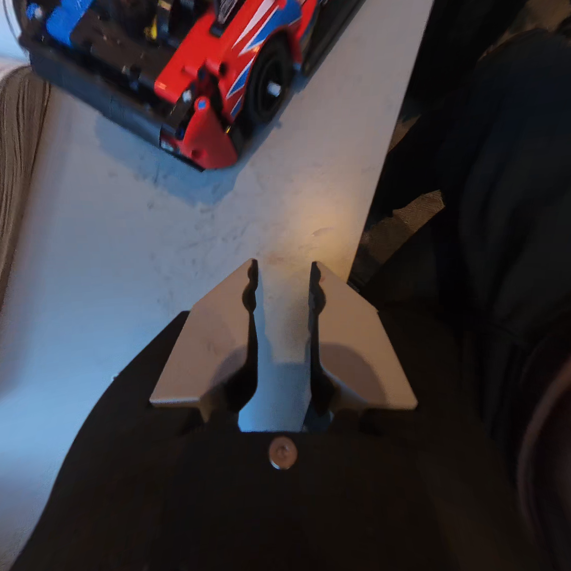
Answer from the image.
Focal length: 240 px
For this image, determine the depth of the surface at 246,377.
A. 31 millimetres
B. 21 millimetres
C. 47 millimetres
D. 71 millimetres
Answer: D. 71 millimetres
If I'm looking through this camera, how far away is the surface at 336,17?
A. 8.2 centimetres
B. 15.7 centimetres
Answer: B. 15.7 centimetres
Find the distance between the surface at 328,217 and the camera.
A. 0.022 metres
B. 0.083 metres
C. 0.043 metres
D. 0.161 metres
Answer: D. 0.161 metres
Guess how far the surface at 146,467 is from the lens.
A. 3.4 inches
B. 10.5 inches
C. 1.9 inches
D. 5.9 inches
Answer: C. 1.9 inches
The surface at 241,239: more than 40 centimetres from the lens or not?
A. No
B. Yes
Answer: A. No
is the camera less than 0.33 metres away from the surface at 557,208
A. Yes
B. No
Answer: A. Yes
